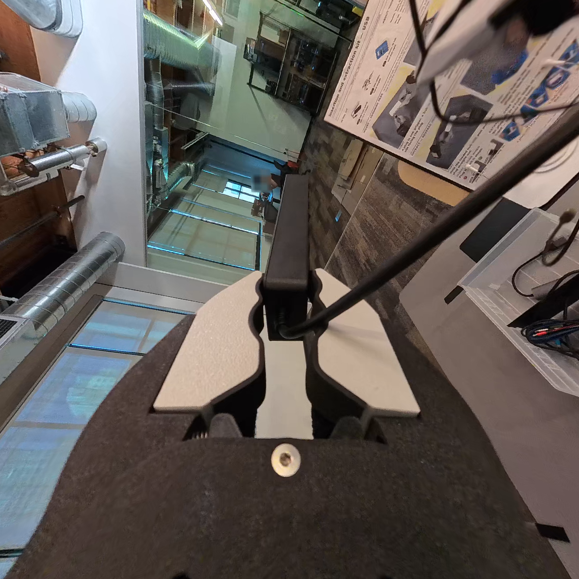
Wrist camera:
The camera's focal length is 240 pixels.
What's nearer the camera in this picture, the spot at pixel <464, 88> or the spot at pixel <352, 32>?
Options: the spot at pixel <352, 32> | the spot at pixel <464, 88>
Answer: the spot at pixel <464, 88>
Does the camera see the spot at pixel <194, 264> at a greater distance than the spot at pixel <526, 225>?
Options: Yes | No
Answer: Yes
Where along the depth axis is the spot at pixel <574, 261>, counting from the camera?
Options: 49.4 cm | 24.0 cm
Answer: 49.4 cm
Depth of the spot at pixel <562, 274> from the viewer?
Options: 32.6 cm | 50.6 cm
Answer: 50.6 cm
Tell me the distance between the camera and the spot at pixel <427, 139>.
Options: 108.0 cm | 52.1 cm
Answer: 52.1 cm
